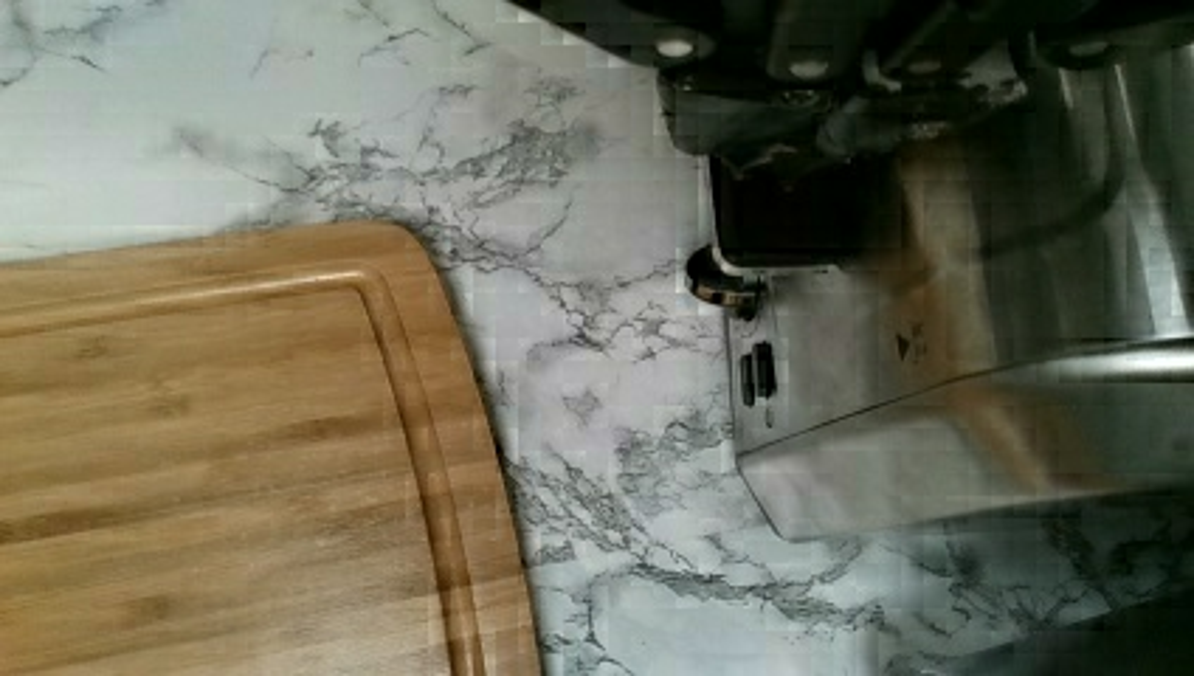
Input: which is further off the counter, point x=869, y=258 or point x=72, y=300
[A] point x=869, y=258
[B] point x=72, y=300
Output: [A] point x=869, y=258
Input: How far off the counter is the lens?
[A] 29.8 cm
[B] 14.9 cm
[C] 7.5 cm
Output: [A] 29.8 cm
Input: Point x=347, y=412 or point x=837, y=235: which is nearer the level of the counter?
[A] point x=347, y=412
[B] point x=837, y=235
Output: [A] point x=347, y=412
